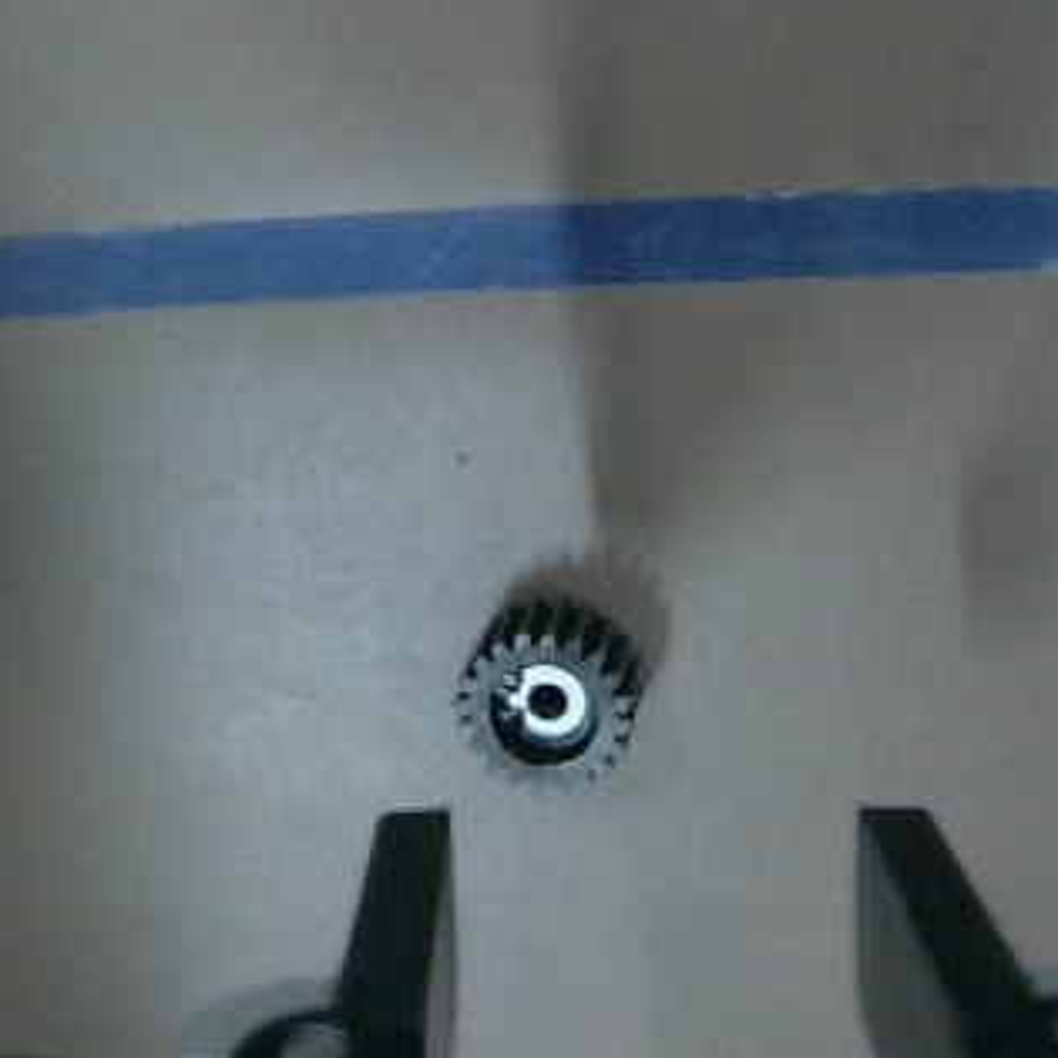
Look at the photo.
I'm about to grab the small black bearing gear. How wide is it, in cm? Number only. 2.2
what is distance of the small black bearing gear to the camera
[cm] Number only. 19.0
